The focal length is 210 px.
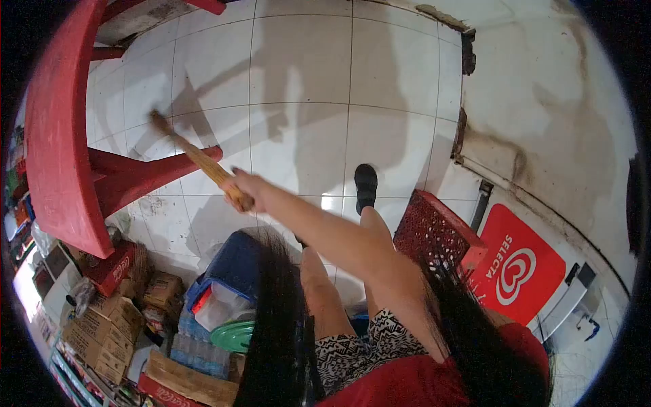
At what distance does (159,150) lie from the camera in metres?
0.750

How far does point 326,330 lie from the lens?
0.441 m

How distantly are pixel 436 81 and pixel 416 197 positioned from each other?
0.555m

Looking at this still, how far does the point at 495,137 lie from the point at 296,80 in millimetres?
838

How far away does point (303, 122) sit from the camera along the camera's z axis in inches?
30.60

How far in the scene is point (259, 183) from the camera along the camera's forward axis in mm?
311

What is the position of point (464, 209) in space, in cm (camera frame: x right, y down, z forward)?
(90.5, 1.7, 114.1)

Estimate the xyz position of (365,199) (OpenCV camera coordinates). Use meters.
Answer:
(0.177, -0.030, 0.910)

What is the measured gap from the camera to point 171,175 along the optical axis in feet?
1.671

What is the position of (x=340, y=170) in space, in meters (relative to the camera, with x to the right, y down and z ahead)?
(0.065, -0.154, 0.880)

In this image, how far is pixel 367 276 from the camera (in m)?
0.258

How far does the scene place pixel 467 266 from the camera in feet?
1.857

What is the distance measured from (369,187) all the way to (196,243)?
38.22 inches

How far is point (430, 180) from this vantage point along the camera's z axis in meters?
0.937

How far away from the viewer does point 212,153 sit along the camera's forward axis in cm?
78.2

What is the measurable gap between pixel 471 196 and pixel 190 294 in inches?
60.59

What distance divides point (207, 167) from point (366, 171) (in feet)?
2.167

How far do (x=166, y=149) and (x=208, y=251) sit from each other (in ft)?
1.948
